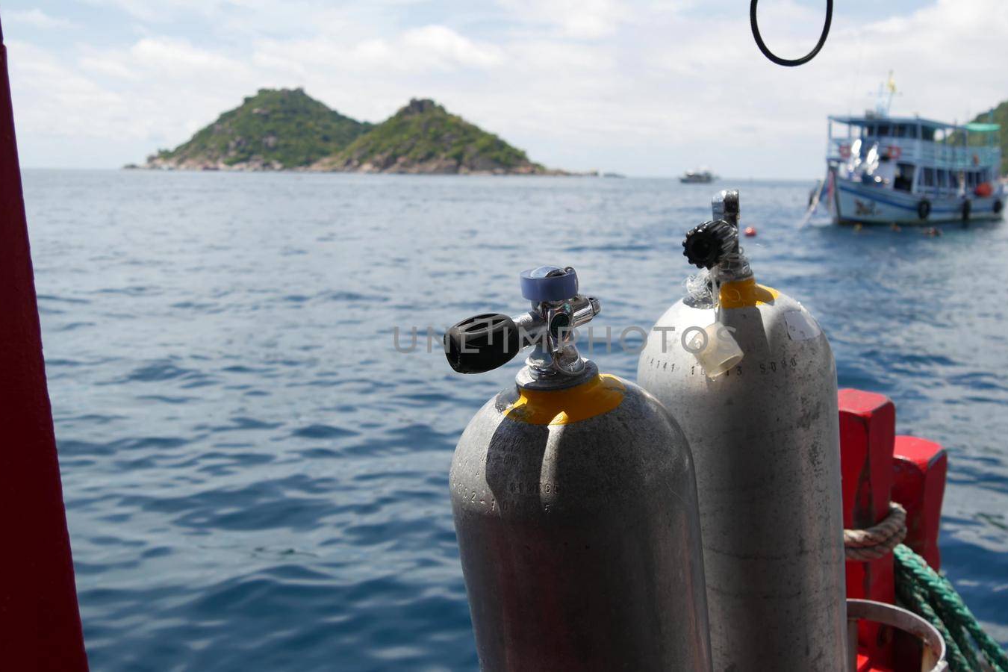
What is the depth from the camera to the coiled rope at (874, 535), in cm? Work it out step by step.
Opposite edges: (845, 554), (906, 519)
True span across the line of sight ~ 21.5 cm
Span in pixels = sqrt((906 - 845)**2 + (554 - 519)**2) = 70 px
Focal length ~ 810 px
Distance = focal length * true span / span in pixels = 810 * 21.5 / 70 = 248.8 cm
